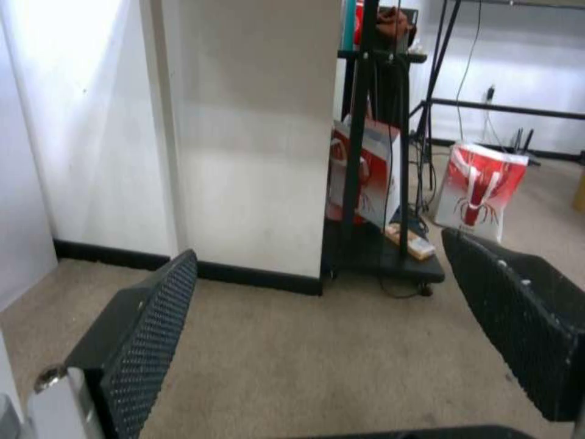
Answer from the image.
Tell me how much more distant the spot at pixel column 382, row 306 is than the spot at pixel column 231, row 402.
around 29.2 cm
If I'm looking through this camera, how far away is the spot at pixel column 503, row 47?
around 250.8 cm
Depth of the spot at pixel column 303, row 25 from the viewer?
around 72.7 cm
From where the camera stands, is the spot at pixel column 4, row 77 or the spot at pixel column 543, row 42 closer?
the spot at pixel column 4, row 77
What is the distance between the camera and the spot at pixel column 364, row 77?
around 86.0 cm
